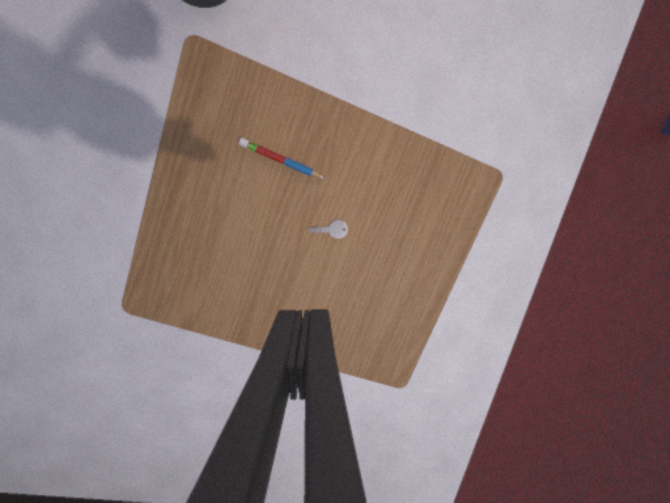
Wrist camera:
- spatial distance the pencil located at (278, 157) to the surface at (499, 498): 234.4 centimetres
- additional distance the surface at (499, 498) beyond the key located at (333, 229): 124.8 centimetres
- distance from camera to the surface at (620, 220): 126.6 centimetres
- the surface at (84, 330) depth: 33.6 centimetres
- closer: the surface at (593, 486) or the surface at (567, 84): the surface at (567, 84)
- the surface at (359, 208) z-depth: 33.2 centimetres
